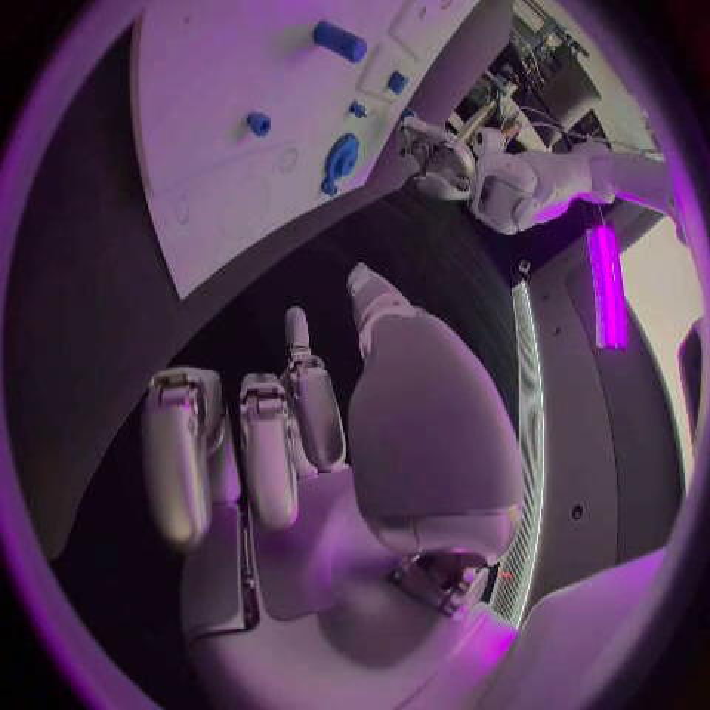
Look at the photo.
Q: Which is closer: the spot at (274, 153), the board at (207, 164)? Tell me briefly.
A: It looks like the board at (207, 164) is nearer.
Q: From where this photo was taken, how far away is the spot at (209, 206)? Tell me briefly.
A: It's roughly 12.6 centimeters from the lens.
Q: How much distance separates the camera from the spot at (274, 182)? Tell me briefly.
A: Estimated at 17.6 centimeters.
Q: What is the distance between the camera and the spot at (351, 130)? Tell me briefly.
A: 20.4 centimeters.
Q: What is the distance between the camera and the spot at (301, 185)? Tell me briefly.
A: 21.8 centimeters or so.
